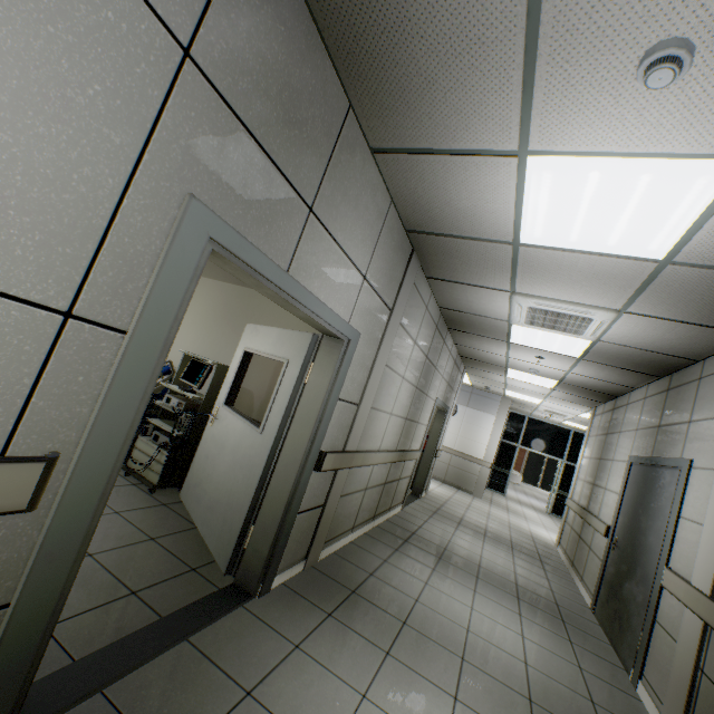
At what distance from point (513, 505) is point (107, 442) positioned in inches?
525

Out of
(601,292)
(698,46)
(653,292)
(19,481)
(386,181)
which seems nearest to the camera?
(19,481)

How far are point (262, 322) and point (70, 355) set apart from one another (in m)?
3.59

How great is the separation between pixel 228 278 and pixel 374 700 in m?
4.81

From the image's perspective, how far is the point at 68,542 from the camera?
1.31 metres

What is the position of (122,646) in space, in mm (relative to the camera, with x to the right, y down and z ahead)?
(-1236, 1524, 1879)

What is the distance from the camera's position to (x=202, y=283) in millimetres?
5324

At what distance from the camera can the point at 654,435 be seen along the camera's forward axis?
15.0 feet

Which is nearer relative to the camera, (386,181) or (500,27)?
(500,27)

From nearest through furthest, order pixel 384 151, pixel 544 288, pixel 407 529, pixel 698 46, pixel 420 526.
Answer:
pixel 698 46 → pixel 384 151 → pixel 544 288 → pixel 407 529 → pixel 420 526

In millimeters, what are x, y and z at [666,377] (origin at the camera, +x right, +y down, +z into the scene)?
(4106, 274, 4734)

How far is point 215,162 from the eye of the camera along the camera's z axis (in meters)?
1.47

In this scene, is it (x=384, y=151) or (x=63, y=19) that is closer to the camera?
(x=63, y=19)

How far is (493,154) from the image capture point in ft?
7.03

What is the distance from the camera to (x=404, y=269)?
3.65 metres

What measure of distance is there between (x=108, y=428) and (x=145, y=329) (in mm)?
394

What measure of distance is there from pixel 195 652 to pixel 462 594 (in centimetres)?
303

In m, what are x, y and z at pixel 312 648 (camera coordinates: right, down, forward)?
(-0.29, 1.94, 2.38)

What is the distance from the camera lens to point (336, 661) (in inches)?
92.3

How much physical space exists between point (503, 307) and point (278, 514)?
341 centimetres

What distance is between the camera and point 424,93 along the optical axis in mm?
1887

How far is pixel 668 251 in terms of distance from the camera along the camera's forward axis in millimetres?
2436

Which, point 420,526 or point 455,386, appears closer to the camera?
point 420,526
